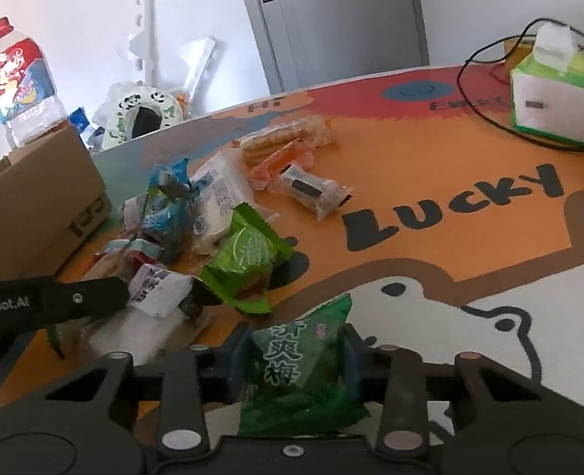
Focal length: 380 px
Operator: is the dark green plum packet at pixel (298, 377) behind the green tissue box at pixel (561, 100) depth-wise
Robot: No
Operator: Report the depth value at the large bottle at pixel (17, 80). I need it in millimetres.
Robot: About 411 millimetres
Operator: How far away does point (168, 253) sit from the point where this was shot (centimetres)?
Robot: About 25.3 centimetres
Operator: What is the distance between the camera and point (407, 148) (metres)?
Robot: About 0.317 metres
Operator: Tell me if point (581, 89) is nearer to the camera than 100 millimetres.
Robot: No
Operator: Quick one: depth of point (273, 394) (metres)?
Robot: About 0.112 metres
